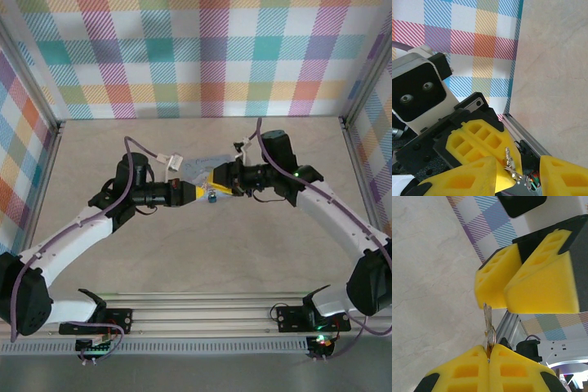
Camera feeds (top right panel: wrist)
<question>Along the approach direction, how far is the key @ column 510, row 161 past the fingertips? Use a full sentence.</question>
<answer>To be level with the key @ column 510, row 161, the gripper must still advance 2.0 cm.</answer>
<question>Side offset from my fingertips to the key @ column 510, row 161? Use a full sentence.</question>
<answer>Relative to the jaws, the side-to-side position of the key @ column 510, row 161 is 0.5 cm left.</answer>
